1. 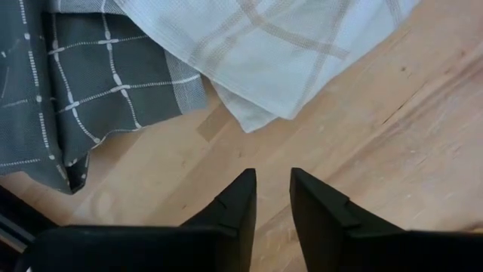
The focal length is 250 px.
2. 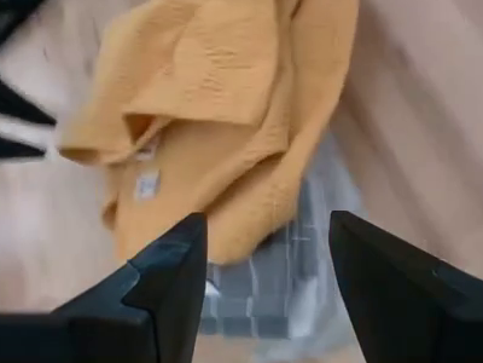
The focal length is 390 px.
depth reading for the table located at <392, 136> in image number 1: 196 millimetres
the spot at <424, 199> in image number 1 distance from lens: 209 millimetres
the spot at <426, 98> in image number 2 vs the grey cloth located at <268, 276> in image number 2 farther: the spot at <426, 98> in image number 2
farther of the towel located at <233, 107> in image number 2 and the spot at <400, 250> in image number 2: the towel located at <233, 107> in image number 2
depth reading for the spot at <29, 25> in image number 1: 143 millimetres
